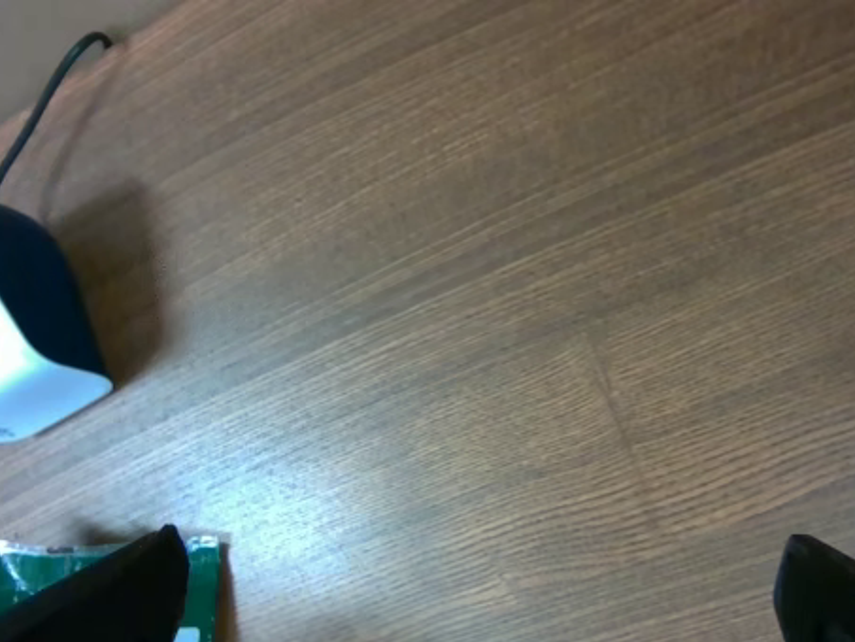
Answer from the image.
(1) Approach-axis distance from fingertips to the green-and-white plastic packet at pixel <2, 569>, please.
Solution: 18.6 cm.
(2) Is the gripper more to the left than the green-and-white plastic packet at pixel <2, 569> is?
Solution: Nope.
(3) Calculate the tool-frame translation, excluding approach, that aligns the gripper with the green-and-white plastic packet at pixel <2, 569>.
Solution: Left by 27.4 cm, down by 19.2 cm.
